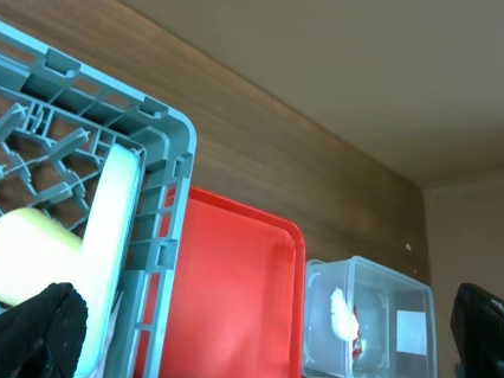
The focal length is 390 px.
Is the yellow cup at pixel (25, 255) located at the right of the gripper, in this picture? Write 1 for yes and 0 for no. 0
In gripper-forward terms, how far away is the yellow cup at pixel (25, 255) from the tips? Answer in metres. About 0.164m.
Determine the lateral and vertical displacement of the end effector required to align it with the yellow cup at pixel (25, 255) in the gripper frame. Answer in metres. 0.189m to the left; 0.120m down.
